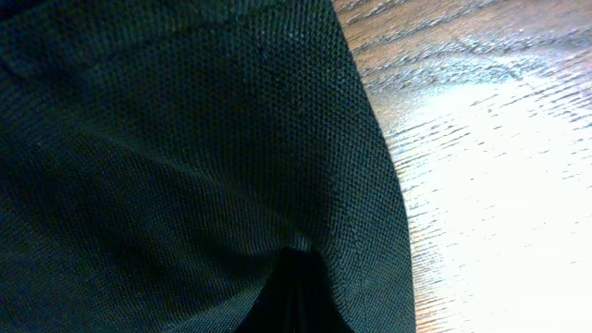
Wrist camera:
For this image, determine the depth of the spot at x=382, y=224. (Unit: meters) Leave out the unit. 0.086
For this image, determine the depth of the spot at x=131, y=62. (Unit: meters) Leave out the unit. 0.069
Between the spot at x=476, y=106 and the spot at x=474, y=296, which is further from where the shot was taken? spot at x=474, y=296
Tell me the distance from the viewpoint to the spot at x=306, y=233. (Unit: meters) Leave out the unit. 0.086
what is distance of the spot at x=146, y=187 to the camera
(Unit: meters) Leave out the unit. 0.085
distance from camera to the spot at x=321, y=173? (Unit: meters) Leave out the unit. 0.078
